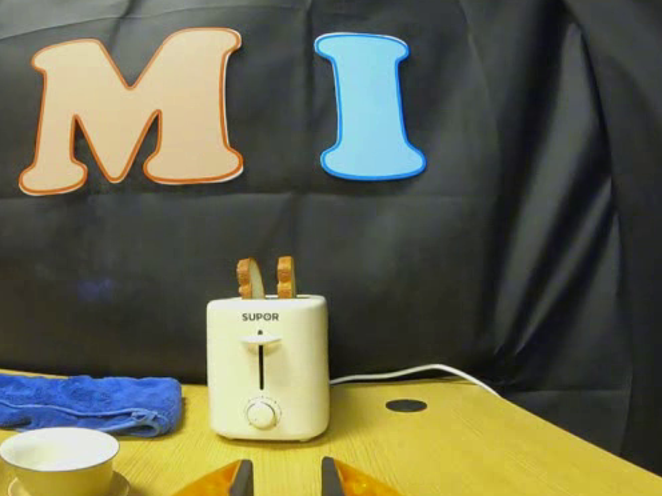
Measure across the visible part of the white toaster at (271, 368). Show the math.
Real size ≈ 12.8 cm
Opposite edges: (207, 368), (327, 368)
Size in pixels = 327 − 207 = 120 px
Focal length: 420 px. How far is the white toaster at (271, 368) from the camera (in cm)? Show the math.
Depth = focal length × real size ÷ size in pixels = 420 × 12.8 ÷ 120 = 44.8 cm
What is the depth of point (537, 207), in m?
0.611
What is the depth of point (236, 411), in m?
0.429
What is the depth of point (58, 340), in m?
0.665
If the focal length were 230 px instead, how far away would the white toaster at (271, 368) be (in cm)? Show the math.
Depth = focal length × real size ÷ size in pixels = 230 × 12.8 ÷ 120 = 24.5 cm
